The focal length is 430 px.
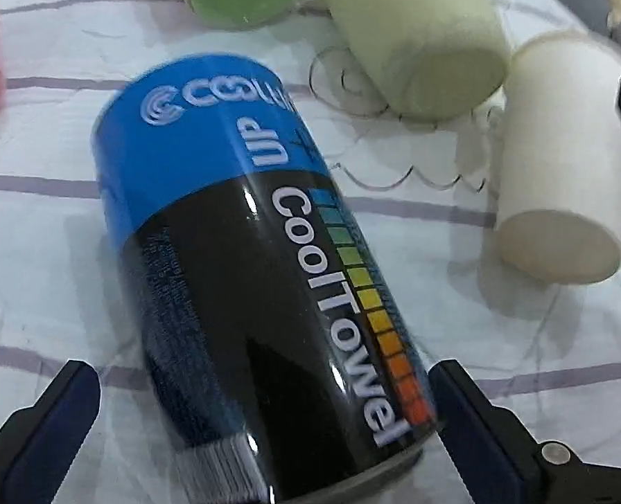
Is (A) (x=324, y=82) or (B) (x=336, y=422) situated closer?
(B) (x=336, y=422)

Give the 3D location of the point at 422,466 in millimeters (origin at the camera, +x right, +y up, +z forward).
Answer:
(39, -71, 126)

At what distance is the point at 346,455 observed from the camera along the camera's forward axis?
0.237 feet

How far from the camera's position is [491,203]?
0.17 meters

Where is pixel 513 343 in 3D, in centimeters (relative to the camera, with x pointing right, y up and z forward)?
(7.9, -3.5, 15.0)

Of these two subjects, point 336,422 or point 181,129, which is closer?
point 336,422

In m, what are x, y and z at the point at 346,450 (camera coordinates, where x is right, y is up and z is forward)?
(0.007, -0.036, 0.073)

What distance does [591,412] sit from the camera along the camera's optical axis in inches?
5.54

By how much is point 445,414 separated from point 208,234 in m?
0.07

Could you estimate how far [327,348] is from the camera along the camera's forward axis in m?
0.08

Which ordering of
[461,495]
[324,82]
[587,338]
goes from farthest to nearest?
[324,82], [587,338], [461,495]

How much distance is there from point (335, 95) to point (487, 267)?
10.0 cm

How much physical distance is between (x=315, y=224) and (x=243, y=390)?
0.04 meters

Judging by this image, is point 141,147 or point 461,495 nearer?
point 141,147

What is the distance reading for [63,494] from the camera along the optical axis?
0.336ft

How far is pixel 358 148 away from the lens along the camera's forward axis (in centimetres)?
17.4

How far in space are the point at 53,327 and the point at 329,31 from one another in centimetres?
19.0

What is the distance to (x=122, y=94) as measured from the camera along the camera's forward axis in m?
0.10

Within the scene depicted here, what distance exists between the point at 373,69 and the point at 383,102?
2.3 cm

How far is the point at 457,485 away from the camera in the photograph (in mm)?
124

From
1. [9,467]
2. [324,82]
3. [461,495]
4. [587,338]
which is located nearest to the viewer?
[9,467]

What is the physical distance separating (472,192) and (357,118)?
59 mm

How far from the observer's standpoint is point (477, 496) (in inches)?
3.16
